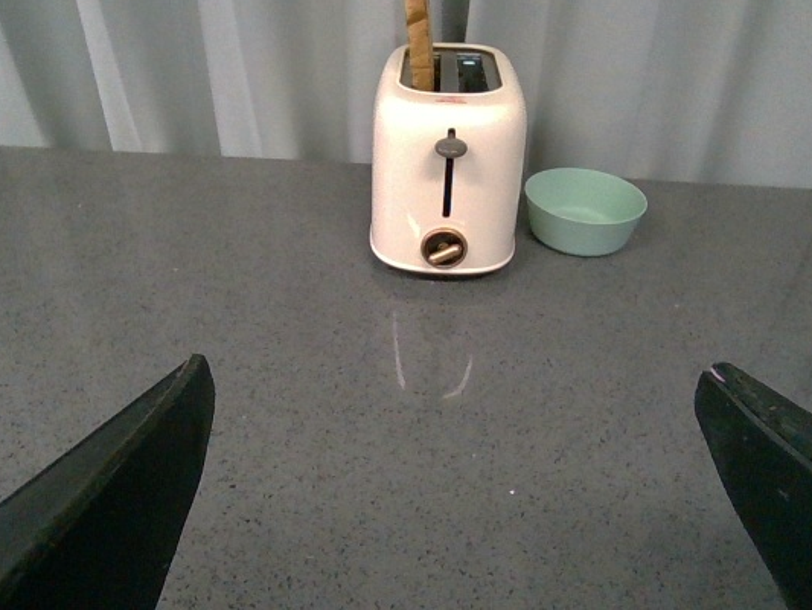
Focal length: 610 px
<question>How wide does the cream toaster measure?
a) 12.5 cm
b) 26.4 cm</question>
<answer>a) 12.5 cm</answer>
<question>What's the range from the camera to the cream toaster?
a) 88.5 cm
b) 46.1 cm
c) 24.0 cm
d) 170.1 cm</question>
<answer>b) 46.1 cm</answer>
